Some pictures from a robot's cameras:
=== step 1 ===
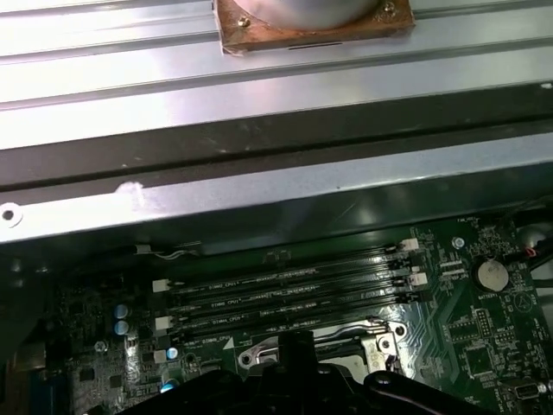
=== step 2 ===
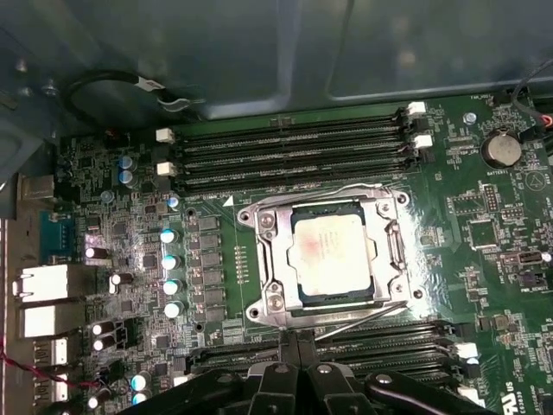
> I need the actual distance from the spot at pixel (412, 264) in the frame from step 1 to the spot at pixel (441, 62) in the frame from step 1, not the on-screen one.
0.180 metres
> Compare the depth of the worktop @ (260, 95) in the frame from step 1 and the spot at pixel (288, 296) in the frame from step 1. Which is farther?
the worktop @ (260, 95) in the frame from step 1
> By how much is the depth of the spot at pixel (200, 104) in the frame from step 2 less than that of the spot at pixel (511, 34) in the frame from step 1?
0.083 metres
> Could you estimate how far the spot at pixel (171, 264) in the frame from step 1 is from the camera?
0.207 metres
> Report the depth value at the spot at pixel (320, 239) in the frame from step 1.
0.216 metres
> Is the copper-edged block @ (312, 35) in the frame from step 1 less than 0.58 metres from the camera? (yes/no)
yes
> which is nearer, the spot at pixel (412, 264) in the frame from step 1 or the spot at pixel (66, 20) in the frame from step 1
the spot at pixel (412, 264) in the frame from step 1
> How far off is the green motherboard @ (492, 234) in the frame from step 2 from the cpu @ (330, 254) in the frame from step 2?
0.101 metres
